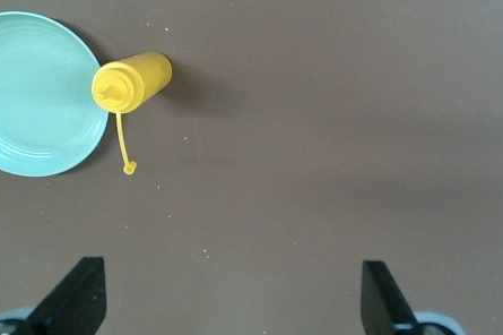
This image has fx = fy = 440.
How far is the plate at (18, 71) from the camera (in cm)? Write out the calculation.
Actual size: about 19.7 cm
Opposite edges: (7, 13), (37, 175)
Size in the image = sqrt((37 - 7)^2 + (175 - 13)^2) = 165 px
Depth = focal length * actual size / size in the image = 440 * 19.7 / 165 = 52.5 cm
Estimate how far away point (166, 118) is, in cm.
54.5
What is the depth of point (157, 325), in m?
0.61
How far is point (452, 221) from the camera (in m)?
0.58
